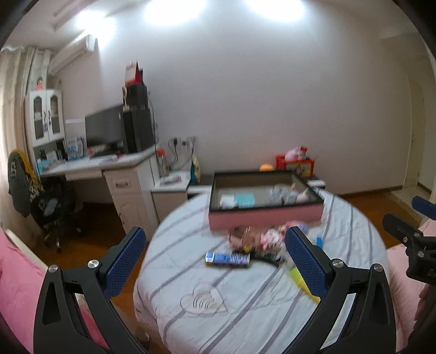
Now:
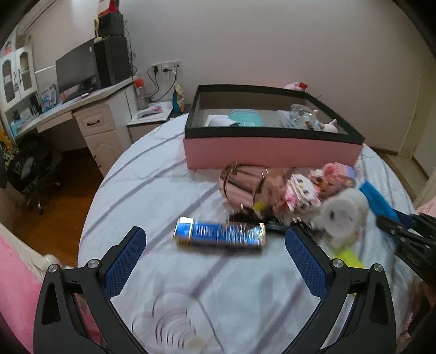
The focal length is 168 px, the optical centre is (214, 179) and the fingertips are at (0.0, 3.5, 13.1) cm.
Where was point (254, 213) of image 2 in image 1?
[244, 250]
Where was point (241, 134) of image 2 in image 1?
[240, 211]
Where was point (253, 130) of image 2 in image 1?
[245, 209]
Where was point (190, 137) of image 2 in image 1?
[211, 213]
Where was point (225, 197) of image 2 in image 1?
[230, 243]
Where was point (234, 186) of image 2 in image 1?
[234, 237]
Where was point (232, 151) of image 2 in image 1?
[235, 220]
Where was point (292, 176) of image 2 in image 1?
[268, 230]
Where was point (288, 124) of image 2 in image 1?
[269, 201]
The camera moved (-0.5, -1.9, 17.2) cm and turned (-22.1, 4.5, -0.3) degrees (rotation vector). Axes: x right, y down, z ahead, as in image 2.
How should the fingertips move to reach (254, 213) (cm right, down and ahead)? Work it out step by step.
Match in image 1: (244, 250)
Lens distortion: too large to triangulate
Estimated depth: about 14.7 cm
Right of the camera: about 3.6 cm
Down from the camera: about 3.1 cm
Offset = (right, down, depth) - fingertips = (3.6, 3.1, 14.7) - (0.0, 3.5, 13.1) = (3.6, -0.4, 1.6) cm
Between the fingers? no
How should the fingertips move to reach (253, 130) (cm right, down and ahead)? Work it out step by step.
Match in image 1: (245, 209)
Lens distortion: small
Corrected for the turn = (245, 209) rotated by (22.1, -4.5, 0.3) degrees = (232, 143)
Parallax in x = 232 - 253 = -21 px
Pixels from centre = 232 - 214 = 18 px
Depth = (focal length * move right - pixels from centre * move ahead) / parallax = (168 * (-0.5) - 18 * 17.2) / (-21) = (-84 - 309.6) / (-21) = -393.6 / (-21) = 18.7 cm
Right of the camera: about 4.6 cm
Down from the camera: about -5.7 cm
Offset = (right, down, depth) - fingertips = (4.6, -5.7, 18.7) - (0.0, 3.5, 13.1) = (4.6, -9.2, 5.6) cm
Between the fingers? no
